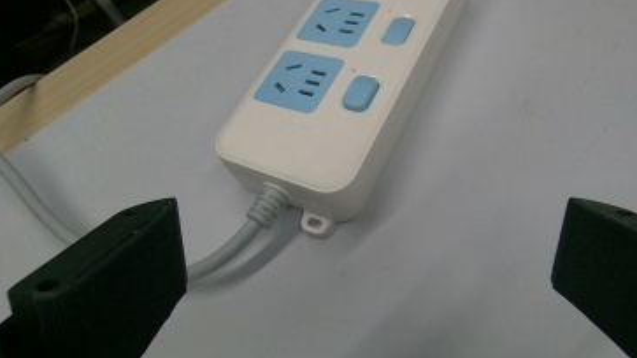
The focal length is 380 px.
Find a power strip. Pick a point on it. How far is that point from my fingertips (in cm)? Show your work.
Where the fingertips would meet: at (374, 214), depth ~ 11.2 cm
Power strip: at (337, 109), depth ~ 16.7 cm
Forward = object depth - fingertip depth = 16.7 - 11.2 = 5.5 cm
Right of the fingertips ~ -1.1 cm
Down from the fingertips ~ -4.5 cm
Total distance = sqrt(forward**2 + right**2 + down**2) = sqrt(5.5**2 + (-1.1)**2 + (-4.5)**2) = 7.2 cm
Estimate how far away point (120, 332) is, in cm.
6.8
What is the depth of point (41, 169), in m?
0.232
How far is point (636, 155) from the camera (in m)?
0.160
